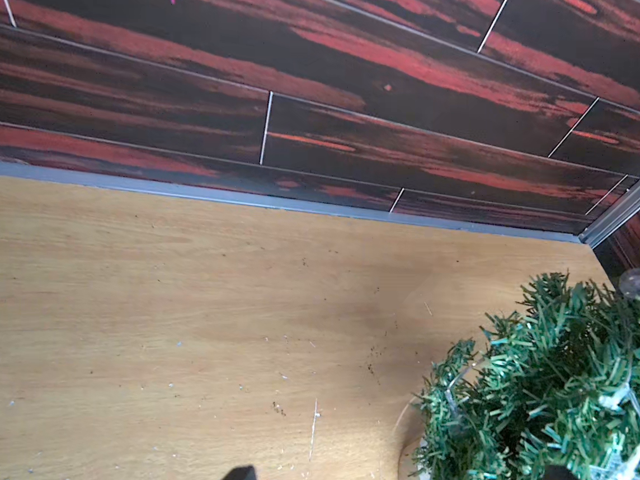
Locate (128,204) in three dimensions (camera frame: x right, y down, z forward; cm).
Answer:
(-22.8, -3.8, 52.9)

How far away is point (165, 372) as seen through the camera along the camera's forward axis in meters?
0.410

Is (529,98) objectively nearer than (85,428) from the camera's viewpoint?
No

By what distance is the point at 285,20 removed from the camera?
40.8cm

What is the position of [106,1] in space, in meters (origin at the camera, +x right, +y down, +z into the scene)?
(-0.180, -0.194, 0.393)

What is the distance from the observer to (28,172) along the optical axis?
0.519 meters

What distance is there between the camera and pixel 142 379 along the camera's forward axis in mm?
402

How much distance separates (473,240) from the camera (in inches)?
25.75

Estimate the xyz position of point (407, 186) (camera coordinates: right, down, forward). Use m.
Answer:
(0.148, -0.080, 0.605)

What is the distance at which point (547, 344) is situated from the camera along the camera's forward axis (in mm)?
214

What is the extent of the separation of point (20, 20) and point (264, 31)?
205mm

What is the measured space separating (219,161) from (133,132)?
0.095 metres

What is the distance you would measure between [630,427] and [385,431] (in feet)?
0.953

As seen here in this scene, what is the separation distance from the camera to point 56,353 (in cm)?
40.3

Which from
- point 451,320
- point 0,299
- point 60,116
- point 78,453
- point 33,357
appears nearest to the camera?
point 78,453

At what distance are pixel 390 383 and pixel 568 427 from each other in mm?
291

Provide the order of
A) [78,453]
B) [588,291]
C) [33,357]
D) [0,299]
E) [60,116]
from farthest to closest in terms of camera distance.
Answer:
[60,116], [0,299], [33,357], [78,453], [588,291]

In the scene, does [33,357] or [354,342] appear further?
[354,342]

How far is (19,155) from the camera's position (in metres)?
0.509

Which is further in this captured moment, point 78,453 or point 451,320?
point 451,320

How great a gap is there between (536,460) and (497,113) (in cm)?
45.7

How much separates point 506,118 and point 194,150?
1.400 ft

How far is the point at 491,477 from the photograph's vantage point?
190 mm
